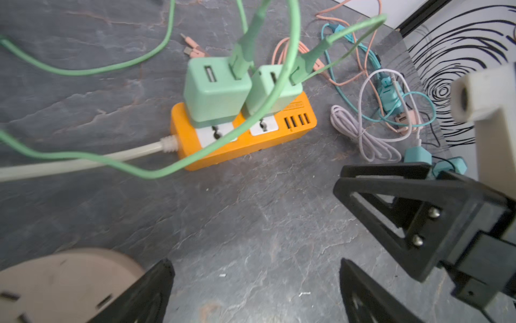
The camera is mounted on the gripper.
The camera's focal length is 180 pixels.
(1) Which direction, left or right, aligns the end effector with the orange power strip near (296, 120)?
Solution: right
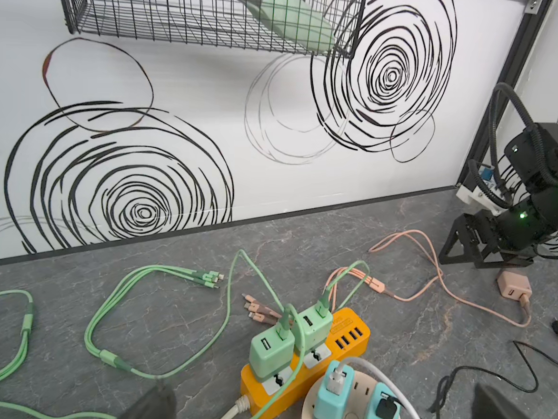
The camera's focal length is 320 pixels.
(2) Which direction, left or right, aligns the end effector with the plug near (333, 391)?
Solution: right
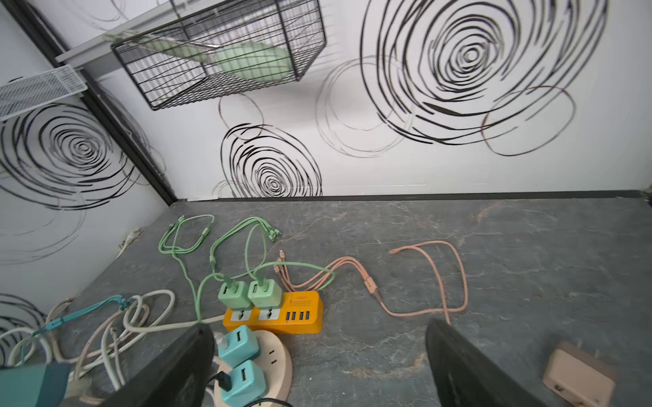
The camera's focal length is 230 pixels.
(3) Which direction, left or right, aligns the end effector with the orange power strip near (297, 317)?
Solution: left
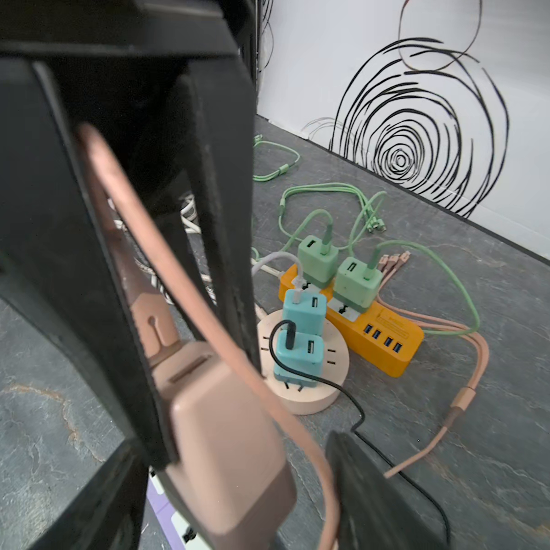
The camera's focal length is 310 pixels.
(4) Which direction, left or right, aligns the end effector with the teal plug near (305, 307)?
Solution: right
